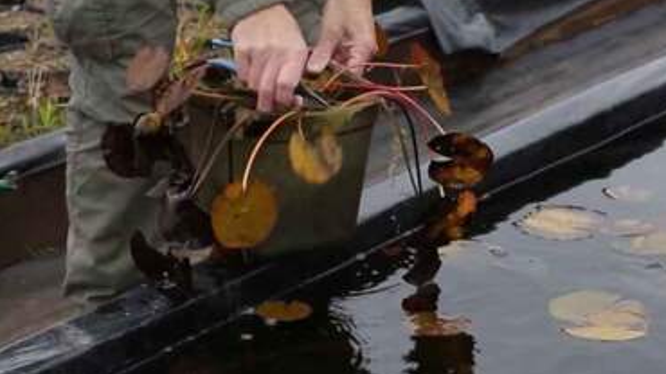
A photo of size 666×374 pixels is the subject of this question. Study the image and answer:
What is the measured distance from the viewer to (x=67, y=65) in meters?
4.16

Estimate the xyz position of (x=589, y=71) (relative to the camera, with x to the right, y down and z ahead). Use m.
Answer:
(0.71, -0.32, 4.79)

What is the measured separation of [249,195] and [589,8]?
2.80 m

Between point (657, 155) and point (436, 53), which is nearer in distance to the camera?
point (657, 155)

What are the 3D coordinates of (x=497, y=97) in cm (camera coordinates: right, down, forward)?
(43, -24, 456)

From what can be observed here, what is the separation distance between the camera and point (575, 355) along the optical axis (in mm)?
2873

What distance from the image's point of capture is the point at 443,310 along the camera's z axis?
9.96 ft

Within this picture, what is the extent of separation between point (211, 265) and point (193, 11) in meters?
1.81

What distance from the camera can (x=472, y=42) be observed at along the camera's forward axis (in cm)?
456

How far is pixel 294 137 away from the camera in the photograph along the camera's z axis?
8.38 ft

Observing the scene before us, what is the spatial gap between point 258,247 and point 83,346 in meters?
0.40

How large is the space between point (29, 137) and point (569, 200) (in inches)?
45.2

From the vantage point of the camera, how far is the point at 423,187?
3261 mm

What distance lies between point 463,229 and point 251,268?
1.37 feet

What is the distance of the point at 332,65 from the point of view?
2.71m

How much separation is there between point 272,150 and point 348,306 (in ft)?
1.51

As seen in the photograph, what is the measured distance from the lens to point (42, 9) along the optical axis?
15.1 feet

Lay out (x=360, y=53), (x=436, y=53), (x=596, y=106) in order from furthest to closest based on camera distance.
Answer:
(x=436, y=53) > (x=596, y=106) > (x=360, y=53)

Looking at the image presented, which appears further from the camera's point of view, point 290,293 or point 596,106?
point 596,106

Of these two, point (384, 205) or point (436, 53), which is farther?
point (436, 53)

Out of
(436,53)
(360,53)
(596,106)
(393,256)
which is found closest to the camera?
(360,53)

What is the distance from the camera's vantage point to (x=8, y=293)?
340 centimetres

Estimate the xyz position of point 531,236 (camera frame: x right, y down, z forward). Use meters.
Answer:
(0.39, 0.10, 3.35)
